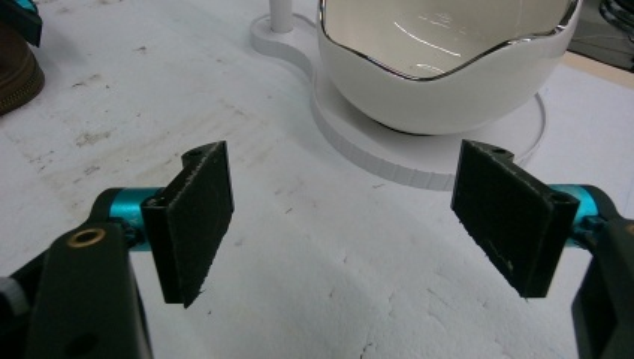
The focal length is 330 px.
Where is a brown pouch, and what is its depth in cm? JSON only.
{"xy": [20, 71], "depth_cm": 23.1}
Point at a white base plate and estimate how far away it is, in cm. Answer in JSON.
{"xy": [413, 160], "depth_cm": 19.5}
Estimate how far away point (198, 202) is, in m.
0.086
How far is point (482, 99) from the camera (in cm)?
15.3
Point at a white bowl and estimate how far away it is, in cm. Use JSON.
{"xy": [437, 63], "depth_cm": 22.7}
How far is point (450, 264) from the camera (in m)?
0.167
